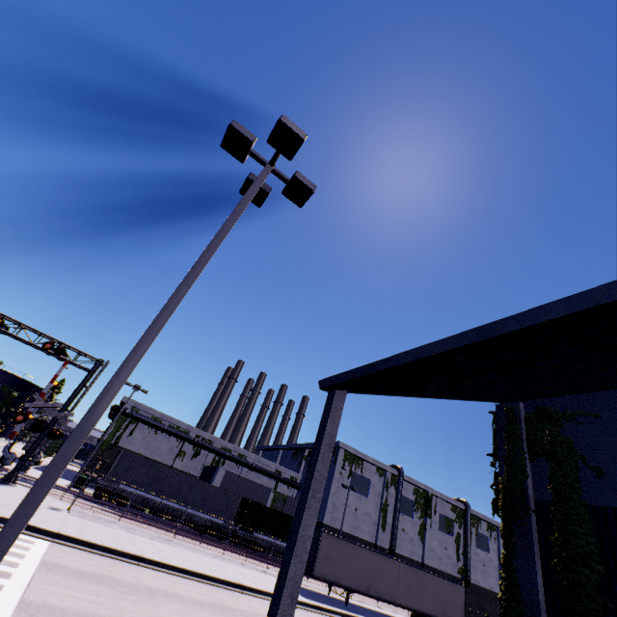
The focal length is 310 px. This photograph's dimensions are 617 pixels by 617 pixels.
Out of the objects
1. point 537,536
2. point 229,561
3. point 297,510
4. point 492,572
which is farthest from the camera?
point 492,572

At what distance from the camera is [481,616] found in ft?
166

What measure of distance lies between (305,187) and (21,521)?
750 centimetres

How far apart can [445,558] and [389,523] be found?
43.4 ft

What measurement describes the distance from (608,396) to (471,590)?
2609 inches

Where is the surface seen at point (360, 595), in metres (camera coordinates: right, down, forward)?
(4.94, 27.45, 29.53)

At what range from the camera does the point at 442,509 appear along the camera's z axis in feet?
179

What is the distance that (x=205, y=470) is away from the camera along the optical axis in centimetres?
4397

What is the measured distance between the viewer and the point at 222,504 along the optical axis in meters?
30.1

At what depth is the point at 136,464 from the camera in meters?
27.8

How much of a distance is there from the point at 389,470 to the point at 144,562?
1745 inches

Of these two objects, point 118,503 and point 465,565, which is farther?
point 465,565

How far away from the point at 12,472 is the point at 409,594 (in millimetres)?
29263

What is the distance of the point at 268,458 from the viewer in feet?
218

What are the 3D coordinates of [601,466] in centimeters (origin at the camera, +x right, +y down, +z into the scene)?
(641, 345, 675)

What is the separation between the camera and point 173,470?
28984 millimetres

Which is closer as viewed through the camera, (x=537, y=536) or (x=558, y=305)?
(x=558, y=305)

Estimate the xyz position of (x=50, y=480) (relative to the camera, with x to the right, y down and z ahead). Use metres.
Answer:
(-2.96, 1.98, 3.55)

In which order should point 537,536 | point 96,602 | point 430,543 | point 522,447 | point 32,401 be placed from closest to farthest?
point 537,536, point 522,447, point 96,602, point 430,543, point 32,401

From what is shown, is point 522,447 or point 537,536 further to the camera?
point 522,447

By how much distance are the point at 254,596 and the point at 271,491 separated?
27.8m

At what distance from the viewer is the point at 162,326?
4820 mm

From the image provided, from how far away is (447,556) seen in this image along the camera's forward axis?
2026 inches
